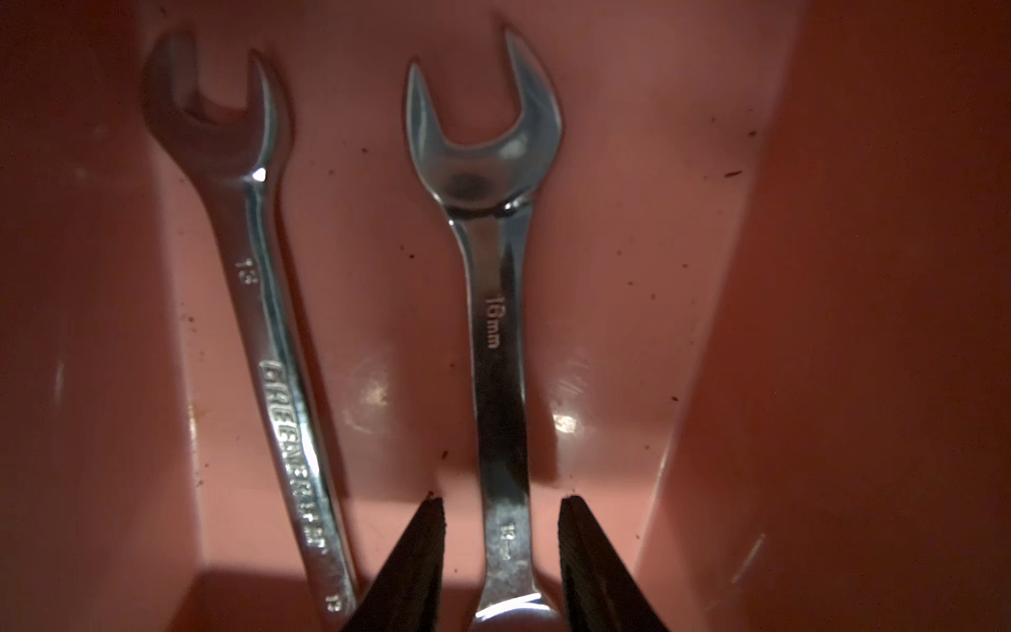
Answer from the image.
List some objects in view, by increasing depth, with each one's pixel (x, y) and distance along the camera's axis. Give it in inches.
1. silver metal wrench: [235, 168], 2.9 in
2. silver metal wrench: [485, 191], 3.1 in

